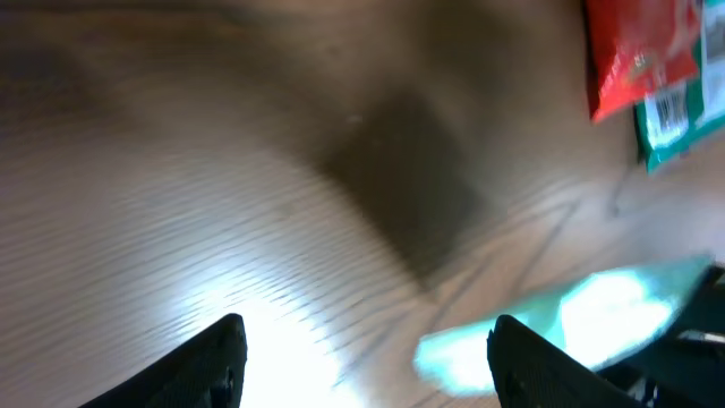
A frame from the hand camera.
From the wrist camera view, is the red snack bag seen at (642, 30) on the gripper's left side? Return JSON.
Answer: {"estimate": false}
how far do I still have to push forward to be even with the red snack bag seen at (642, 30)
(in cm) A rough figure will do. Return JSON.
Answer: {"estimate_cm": 22}
